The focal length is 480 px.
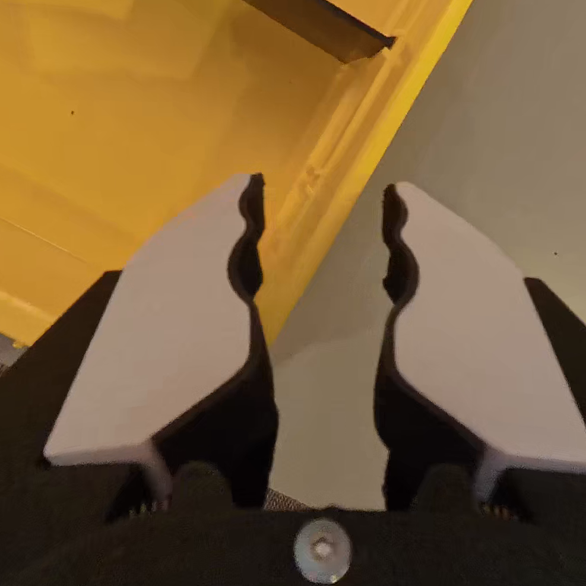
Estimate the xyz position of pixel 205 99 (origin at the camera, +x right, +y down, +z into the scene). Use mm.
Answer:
(-38, -87, 201)

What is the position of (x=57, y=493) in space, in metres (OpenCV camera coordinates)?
(-0.028, 0.023, 0.064)

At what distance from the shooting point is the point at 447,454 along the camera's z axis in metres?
0.070

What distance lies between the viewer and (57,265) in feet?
0.654

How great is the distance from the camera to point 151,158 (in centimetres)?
20.9

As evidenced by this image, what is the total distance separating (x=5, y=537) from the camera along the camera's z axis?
2.37 inches

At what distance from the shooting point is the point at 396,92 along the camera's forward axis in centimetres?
11.7

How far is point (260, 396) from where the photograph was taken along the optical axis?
8.0 centimetres

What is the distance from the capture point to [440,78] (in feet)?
0.662

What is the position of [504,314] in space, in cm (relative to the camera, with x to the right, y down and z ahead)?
(3.7, 0.3, 8.3)

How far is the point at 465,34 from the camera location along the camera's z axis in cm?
19.6

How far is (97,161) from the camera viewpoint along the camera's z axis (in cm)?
20.9
